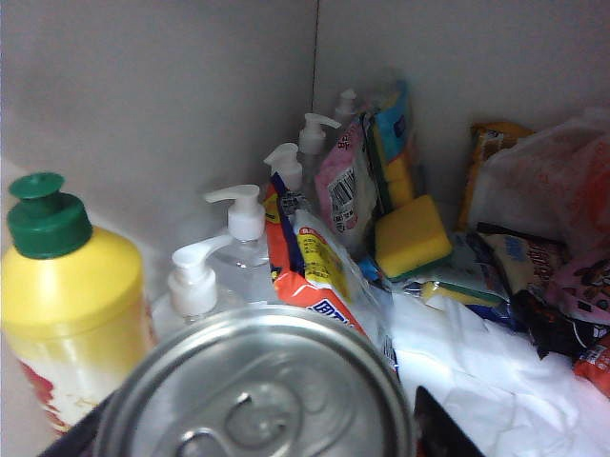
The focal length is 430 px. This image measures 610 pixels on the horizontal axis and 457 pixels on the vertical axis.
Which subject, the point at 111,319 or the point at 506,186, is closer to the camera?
the point at 111,319

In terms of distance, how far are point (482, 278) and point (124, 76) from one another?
13.61 inches

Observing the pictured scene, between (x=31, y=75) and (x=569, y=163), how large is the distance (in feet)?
1.582

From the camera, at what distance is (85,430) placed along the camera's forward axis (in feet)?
0.258

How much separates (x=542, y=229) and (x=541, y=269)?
0.250ft

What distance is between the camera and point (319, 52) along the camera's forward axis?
55.2 centimetres

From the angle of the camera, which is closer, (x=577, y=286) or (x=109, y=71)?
(x=109, y=71)

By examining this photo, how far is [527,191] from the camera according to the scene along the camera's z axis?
1.586ft

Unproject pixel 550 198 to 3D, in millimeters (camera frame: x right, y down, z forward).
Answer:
(260, -31, 472)

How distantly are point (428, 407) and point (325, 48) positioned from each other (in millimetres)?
528

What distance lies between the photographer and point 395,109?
458 mm

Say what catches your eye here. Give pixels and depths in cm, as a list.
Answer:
- yellow sponge (412, 237): 43.1 cm

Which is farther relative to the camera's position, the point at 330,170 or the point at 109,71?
the point at 330,170

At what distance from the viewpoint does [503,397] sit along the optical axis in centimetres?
35.0

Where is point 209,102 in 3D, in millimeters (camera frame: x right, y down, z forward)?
(-77, -96, 332)

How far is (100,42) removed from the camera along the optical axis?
219mm

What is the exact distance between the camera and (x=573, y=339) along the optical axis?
1.206 feet

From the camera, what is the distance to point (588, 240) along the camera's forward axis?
449 millimetres
